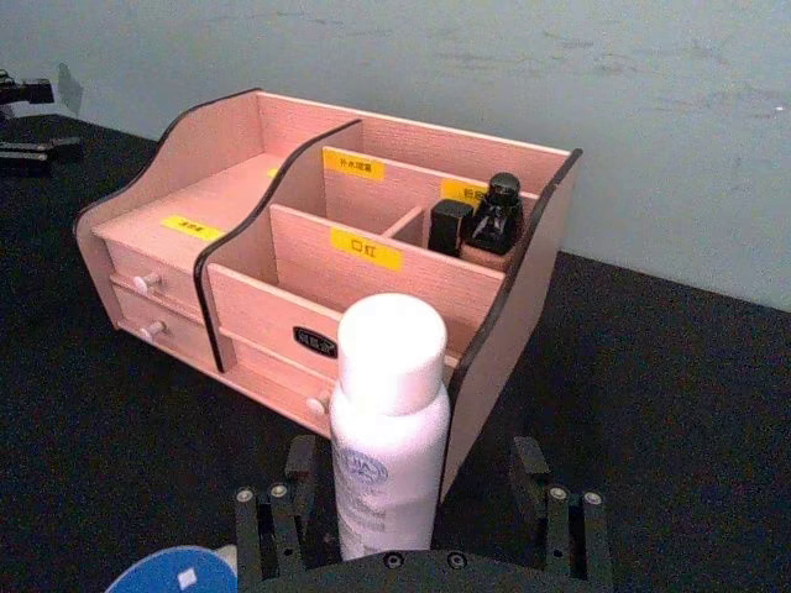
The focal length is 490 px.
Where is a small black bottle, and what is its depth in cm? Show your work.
Pixel: (496, 225)
Opposite edges: (487, 250), (514, 177)
Size in pixels = √((514 − 487)² + (250 − 177)²) = 78 px
True size ≈ 4.1 cm
Distance from the camera = focal length × true size / size in pixels = 490 × 4.1 / 78 = 25.8 cm
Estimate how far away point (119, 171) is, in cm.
61.1
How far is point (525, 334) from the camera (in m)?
0.352
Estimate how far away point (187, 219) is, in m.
0.339
